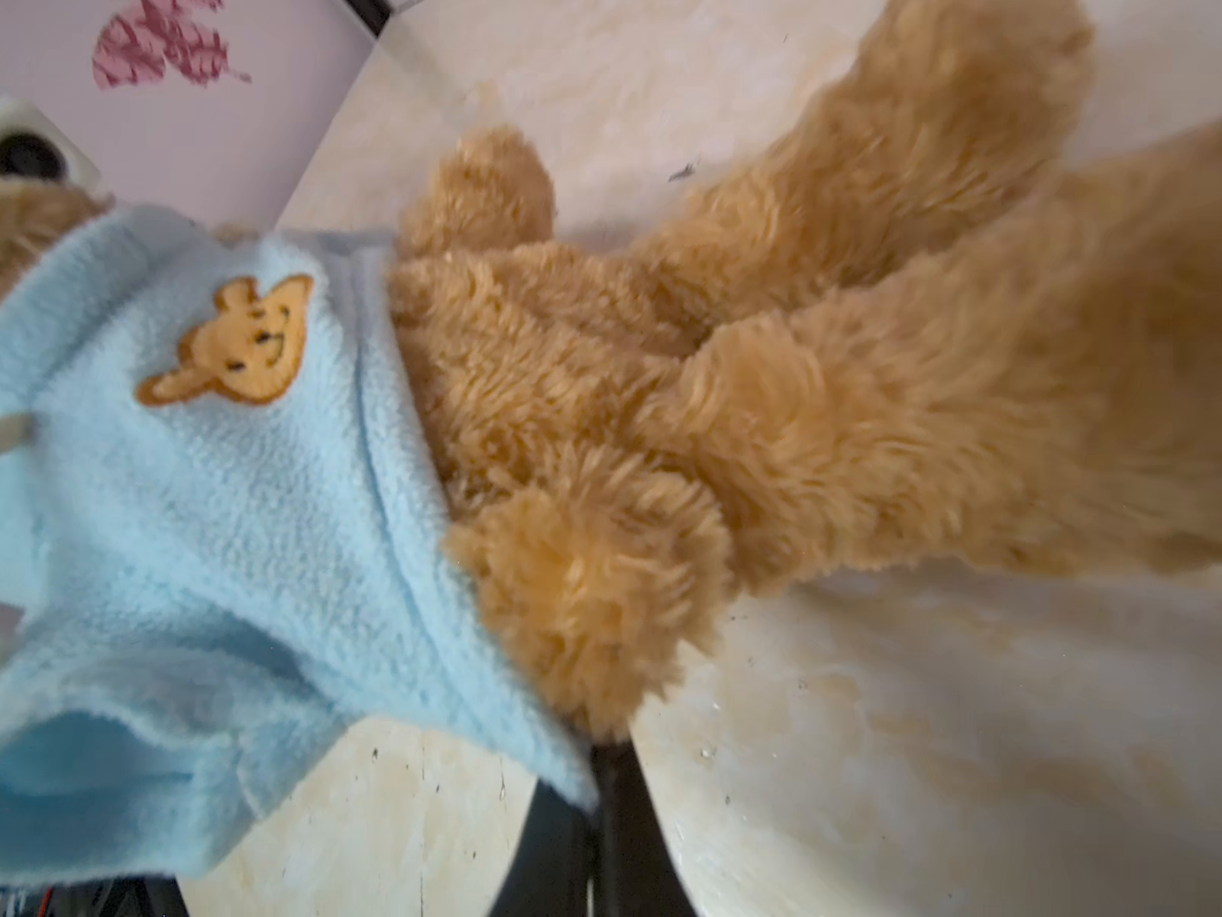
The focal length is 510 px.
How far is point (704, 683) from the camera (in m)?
0.167
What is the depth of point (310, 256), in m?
0.117
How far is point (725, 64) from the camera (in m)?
0.269
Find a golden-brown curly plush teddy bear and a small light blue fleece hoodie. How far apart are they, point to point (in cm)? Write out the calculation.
Golden-brown curly plush teddy bear: at (775, 396), depth: about 9.4 cm
Small light blue fleece hoodie: at (210, 539), depth: about 9.2 cm
Gap in the image plane: about 10.4 cm
Depth gap = 9.4 - 9.2 = 0.2 cm
Distance = sqrt(gap in the image plane^2 + depth gap^2) = sqrt(10.4^2 + 0.2^2) = 10.4 cm
